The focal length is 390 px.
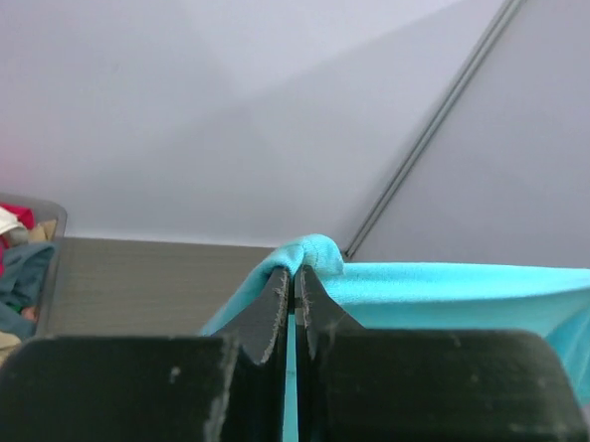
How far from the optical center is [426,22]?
0.896 m

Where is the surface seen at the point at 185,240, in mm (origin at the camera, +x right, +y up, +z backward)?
(-276, -50, -992)

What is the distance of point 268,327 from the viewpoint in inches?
3.28

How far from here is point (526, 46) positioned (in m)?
0.907

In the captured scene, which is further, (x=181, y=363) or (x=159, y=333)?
(x=159, y=333)

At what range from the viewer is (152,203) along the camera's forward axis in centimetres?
88.6

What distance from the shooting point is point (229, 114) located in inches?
32.74

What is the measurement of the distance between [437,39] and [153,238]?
84.3 centimetres

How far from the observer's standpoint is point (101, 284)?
0.769m

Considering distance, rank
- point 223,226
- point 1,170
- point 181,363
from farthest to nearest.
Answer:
point 223,226 → point 1,170 → point 181,363

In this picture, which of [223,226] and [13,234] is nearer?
[13,234]

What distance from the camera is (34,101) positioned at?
0.664m

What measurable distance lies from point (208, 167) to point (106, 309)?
14.30 inches

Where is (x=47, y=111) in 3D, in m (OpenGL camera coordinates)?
(-0.432, 0.191, -0.682)

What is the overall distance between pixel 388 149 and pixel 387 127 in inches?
2.97

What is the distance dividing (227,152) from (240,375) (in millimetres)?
880

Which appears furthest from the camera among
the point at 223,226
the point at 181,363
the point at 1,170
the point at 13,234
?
the point at 223,226

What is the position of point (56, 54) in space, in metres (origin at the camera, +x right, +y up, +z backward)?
(-0.387, 0.271, -0.634)

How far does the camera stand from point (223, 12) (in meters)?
0.700

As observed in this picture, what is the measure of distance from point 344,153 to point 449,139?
296 mm

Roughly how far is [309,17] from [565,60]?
1.865 feet

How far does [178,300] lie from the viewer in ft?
2.691

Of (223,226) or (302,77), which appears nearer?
(302,77)
